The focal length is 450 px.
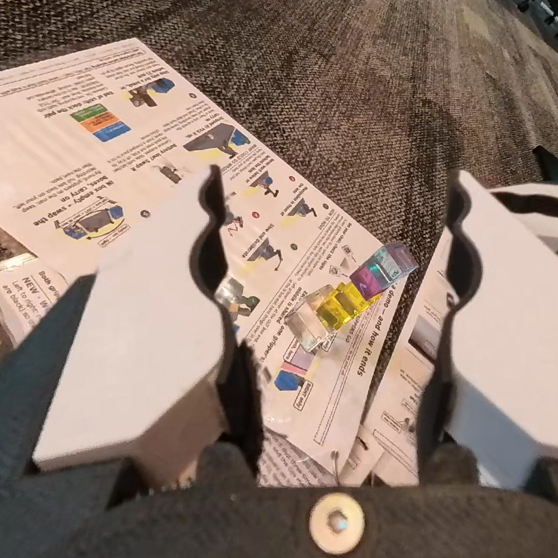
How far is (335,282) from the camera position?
0.476 m

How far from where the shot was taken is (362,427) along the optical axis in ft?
1.314

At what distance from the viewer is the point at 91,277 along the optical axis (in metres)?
0.097

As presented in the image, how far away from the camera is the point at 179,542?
0.055 m

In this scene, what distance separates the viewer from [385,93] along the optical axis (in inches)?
31.09

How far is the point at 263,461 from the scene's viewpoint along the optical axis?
0.352 m

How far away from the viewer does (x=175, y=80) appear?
52.3 centimetres

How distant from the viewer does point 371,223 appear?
559 mm

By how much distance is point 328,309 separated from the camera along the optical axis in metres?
0.385
